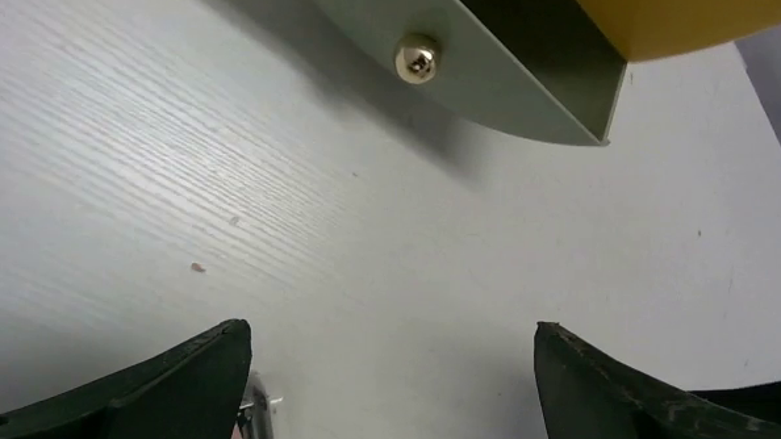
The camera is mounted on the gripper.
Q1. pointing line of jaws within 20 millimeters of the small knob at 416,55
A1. Yes

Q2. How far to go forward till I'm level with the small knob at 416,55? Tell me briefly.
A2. Roughly 148 millimeters ahead of the tips.

